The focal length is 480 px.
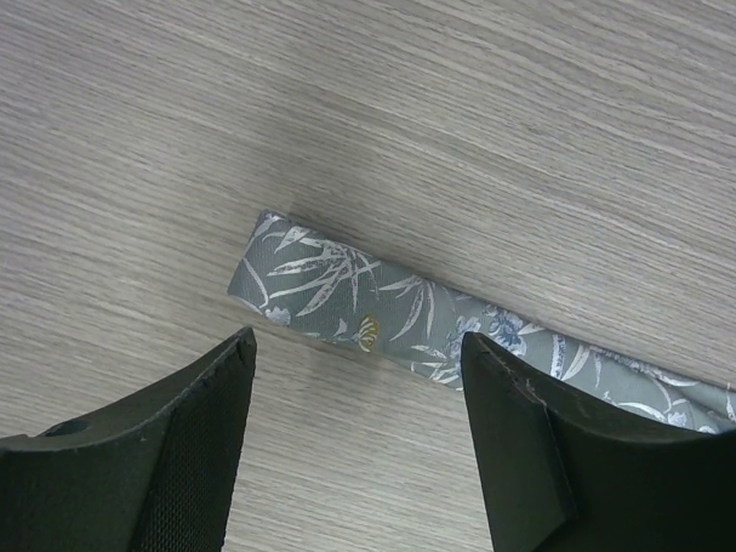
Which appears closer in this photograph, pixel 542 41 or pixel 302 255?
pixel 302 255

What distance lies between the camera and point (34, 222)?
18.9 centimetres

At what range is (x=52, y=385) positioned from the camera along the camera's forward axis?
0.194 meters

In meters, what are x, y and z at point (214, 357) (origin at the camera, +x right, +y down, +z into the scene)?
(-0.038, 0.020, 0.118)

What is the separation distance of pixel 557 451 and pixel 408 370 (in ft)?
0.414

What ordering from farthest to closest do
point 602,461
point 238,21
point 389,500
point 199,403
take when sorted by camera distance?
point 389,500 → point 238,21 → point 199,403 → point 602,461

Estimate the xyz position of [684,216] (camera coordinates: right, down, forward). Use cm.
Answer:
(13.7, -2.6, 20.3)

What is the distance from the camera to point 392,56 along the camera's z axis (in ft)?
0.626

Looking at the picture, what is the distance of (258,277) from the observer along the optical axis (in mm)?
164

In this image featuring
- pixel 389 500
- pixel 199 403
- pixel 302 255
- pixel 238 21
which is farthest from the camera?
pixel 389 500

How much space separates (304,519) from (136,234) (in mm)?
140

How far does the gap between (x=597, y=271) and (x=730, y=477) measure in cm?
17.1

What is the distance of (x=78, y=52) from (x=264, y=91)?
7.2 centimetres

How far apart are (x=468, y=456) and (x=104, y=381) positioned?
15.8 cm

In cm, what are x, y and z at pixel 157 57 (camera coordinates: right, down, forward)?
(-8.2, -8.5, 18.6)

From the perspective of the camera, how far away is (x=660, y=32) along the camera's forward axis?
195 mm

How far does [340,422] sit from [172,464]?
0.126 metres

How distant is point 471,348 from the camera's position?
13.6 cm

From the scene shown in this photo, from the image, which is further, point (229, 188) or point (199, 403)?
point (229, 188)

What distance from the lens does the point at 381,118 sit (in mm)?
193

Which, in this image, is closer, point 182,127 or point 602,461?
point 602,461

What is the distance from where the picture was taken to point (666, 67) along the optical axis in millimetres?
197

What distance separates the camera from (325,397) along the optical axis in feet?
0.661
